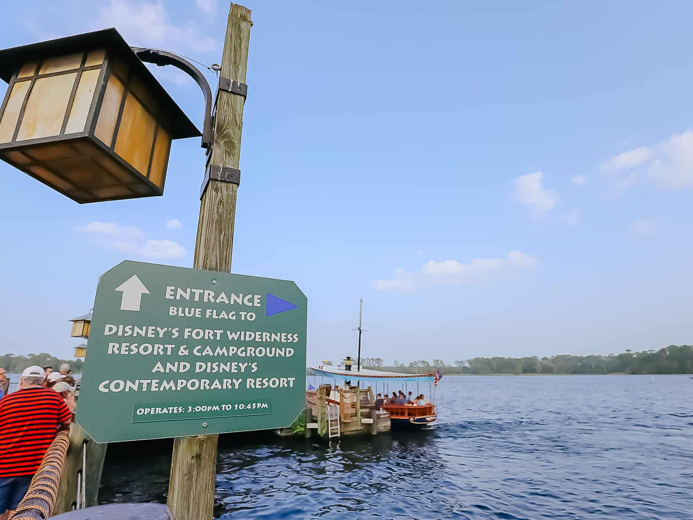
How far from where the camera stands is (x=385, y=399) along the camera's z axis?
2744 cm

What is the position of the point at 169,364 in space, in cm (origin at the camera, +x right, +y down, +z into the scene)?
(-88, 52, 184)

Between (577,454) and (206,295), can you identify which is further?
(577,454)

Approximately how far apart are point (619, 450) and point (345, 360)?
16540 millimetres

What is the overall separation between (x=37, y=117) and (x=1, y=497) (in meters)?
4.33

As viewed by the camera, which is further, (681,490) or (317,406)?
(317,406)

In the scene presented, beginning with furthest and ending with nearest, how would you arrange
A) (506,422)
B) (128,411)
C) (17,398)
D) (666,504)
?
(506,422), (666,504), (17,398), (128,411)

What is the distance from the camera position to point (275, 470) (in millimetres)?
14442

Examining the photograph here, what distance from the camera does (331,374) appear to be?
78.5ft

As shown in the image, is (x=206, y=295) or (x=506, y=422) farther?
(x=506, y=422)

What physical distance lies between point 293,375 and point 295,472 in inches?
564

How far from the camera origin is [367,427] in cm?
2198

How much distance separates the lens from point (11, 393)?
4035 mm

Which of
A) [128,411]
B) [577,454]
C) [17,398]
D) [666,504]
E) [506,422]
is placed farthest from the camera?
[506,422]

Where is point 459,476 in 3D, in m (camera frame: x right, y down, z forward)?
(4.41, 8.49, 14.86)

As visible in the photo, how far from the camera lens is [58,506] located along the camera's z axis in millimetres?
3707

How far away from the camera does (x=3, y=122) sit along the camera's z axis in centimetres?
209

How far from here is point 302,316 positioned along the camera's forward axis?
2.30 m

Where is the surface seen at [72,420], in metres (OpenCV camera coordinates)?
(-3.38, 1.99, 4.57)

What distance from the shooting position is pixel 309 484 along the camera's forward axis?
41.7 ft

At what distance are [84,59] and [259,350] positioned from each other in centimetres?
194

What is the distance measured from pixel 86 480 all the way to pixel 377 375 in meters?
20.9

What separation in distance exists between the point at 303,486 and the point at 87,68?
13.5 meters
